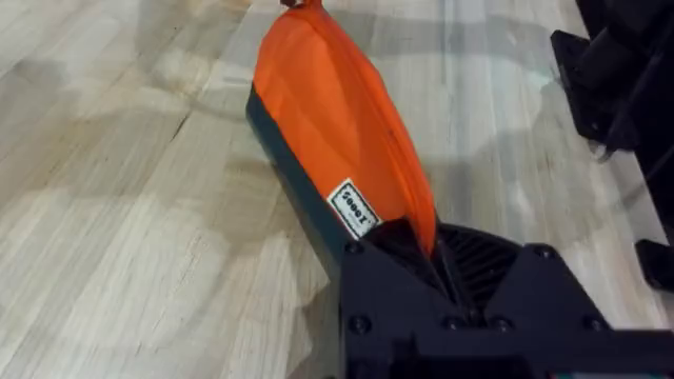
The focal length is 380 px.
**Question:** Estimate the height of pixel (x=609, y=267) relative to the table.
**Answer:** Roughly 0.0 cm.

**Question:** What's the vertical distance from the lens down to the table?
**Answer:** Roughly 25.2 cm.

